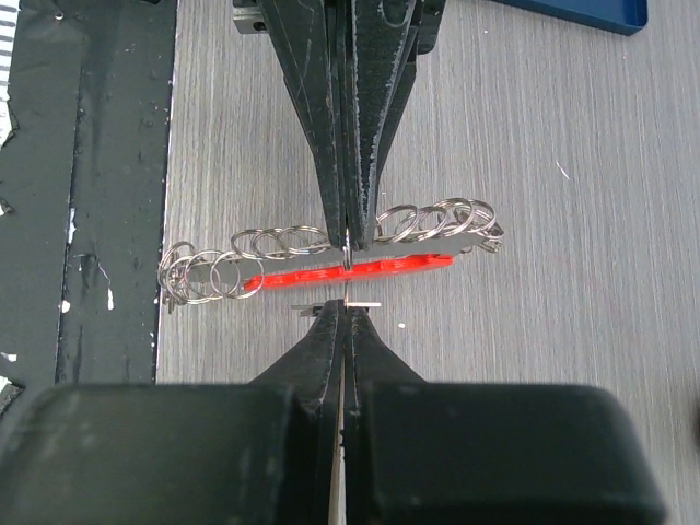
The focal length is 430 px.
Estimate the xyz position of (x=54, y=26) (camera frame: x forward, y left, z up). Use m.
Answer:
(0.300, 0.211, 0.167)

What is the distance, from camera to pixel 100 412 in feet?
0.108

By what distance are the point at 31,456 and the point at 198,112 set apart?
33.8cm

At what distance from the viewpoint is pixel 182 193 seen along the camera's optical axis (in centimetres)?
31.8

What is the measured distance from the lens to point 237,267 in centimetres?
17.8

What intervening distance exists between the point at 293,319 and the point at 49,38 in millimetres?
265

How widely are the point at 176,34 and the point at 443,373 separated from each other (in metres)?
0.350

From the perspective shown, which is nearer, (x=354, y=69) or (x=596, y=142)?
(x=354, y=69)

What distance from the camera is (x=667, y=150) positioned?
0.489 meters

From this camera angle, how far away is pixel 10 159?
0.931ft

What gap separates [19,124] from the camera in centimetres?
28.7

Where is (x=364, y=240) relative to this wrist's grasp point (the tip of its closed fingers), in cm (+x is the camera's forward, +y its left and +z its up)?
(0.3, -0.7, 2.6)

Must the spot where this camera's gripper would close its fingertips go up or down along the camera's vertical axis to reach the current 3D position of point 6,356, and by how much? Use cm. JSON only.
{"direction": "down", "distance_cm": 4.2}

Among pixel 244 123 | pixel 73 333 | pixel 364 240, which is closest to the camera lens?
pixel 364 240

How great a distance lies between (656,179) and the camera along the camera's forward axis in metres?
0.478

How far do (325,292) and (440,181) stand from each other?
0.484ft

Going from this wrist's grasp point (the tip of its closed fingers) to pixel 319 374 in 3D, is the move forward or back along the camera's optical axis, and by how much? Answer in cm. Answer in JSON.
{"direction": "back", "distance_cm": 6.5}

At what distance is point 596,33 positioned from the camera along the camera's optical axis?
0.473 meters

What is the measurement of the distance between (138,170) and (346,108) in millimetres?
240

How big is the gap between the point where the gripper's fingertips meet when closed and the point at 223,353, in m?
0.195

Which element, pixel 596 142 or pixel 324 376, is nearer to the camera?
pixel 324 376

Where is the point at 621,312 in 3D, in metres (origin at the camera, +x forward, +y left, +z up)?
(0.440, -0.280, -0.052)

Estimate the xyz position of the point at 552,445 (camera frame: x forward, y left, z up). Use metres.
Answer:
(0.031, -0.015, -0.014)

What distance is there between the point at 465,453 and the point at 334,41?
117 mm

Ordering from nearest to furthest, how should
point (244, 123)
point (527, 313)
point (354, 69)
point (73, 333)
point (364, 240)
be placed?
point (354, 69), point (364, 240), point (73, 333), point (244, 123), point (527, 313)

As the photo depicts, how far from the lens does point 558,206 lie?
0.429 m

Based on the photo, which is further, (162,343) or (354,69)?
(162,343)
